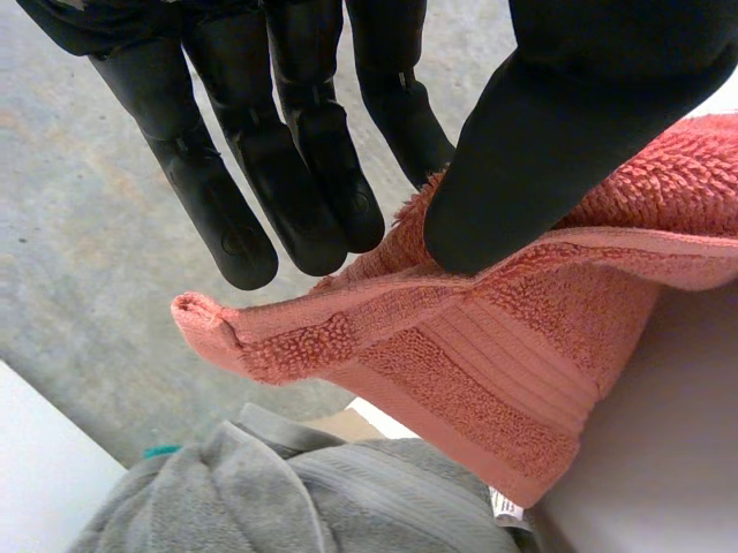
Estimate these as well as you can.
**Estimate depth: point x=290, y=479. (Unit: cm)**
approximately 31.4 centimetres

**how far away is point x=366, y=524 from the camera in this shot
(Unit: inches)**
approximately 11.6 inches

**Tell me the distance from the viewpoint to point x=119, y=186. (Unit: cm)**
approximately 60.1 centimetres

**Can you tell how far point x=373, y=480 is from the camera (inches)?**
approximately 11.9 inches

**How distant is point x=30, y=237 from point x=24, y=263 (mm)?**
approximately 34 millimetres

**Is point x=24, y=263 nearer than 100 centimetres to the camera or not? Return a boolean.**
true

